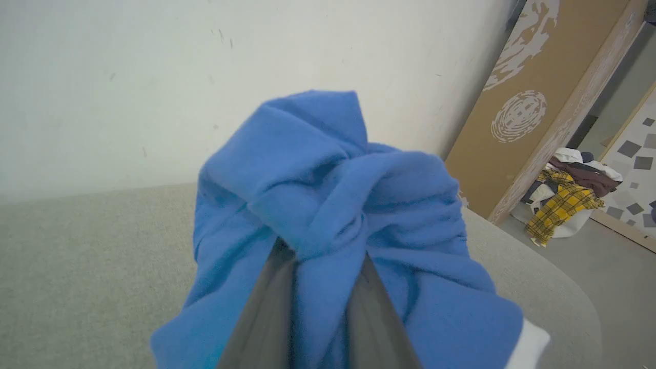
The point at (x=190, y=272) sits two hundred thirty-five millimetres from the camera.
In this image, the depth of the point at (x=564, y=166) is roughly one thousand one hundred seventy-nine millimetres.
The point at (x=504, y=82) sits eight hundred thirteen millimetres from the camera.
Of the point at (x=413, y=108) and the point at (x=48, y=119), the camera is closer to the point at (x=48, y=119).
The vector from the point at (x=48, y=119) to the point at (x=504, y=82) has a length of one thousand one hundred sixteen millimetres.
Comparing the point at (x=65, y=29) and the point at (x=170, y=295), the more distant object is the point at (x=65, y=29).
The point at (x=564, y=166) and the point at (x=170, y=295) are one thousand six hundred twelve millimetres apart.
